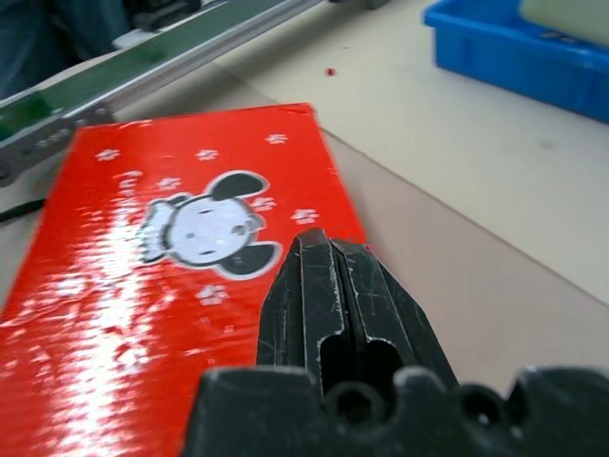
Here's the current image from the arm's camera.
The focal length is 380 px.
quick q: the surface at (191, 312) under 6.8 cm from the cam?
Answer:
No
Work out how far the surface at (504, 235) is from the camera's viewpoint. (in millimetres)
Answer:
About 245 mm.
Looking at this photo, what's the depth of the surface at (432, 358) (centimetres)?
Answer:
I'd estimate 6.0 cm.
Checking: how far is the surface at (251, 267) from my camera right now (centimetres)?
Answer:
I'd estimate 16.9 cm.
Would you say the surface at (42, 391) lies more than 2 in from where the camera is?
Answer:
Yes
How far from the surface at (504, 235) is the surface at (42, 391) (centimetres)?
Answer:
Close to 26.0 cm.
